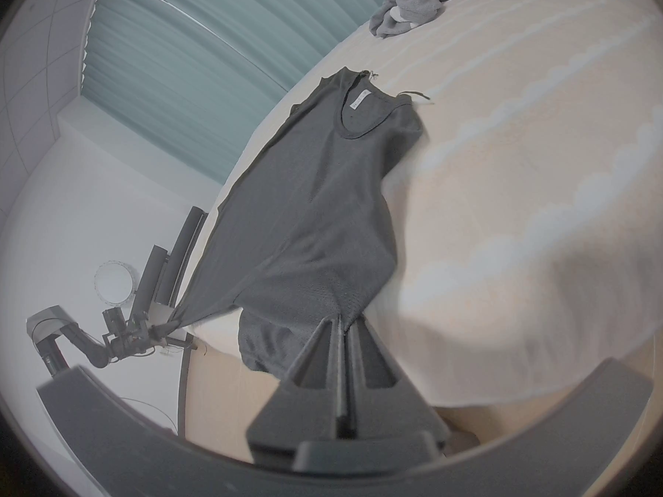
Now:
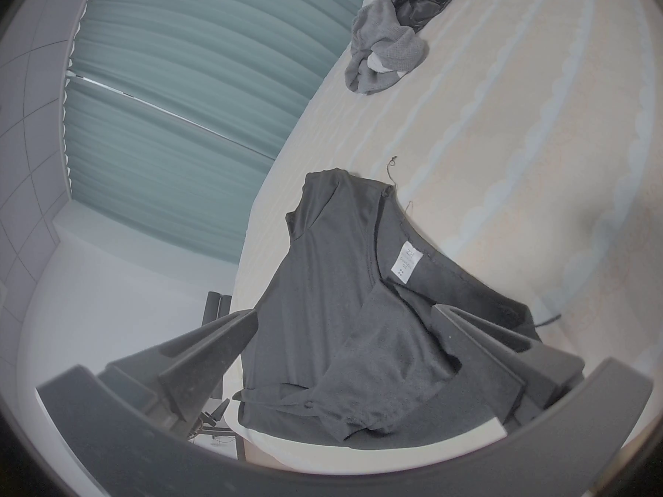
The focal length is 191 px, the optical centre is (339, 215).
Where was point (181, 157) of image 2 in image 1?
[198, 68]
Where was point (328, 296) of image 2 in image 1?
[289, 170]
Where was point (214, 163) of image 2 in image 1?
[229, 81]
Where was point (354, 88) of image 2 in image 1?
[375, 31]
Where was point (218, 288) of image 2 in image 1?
[202, 205]
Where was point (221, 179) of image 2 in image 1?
[232, 98]
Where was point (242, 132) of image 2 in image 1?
[264, 56]
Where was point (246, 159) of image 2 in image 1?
[261, 84]
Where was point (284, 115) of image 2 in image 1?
[310, 50]
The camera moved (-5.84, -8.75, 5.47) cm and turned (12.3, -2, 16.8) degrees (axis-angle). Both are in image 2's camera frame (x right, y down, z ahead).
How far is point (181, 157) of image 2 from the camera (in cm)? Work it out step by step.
Match in image 1: (198, 68)
Lens distortion: too large to triangulate
Depth ≈ 136.2 cm
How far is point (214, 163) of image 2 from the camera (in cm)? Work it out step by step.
Match in image 1: (229, 81)
Lens distortion: too large to triangulate
Depth ≈ 148.2 cm
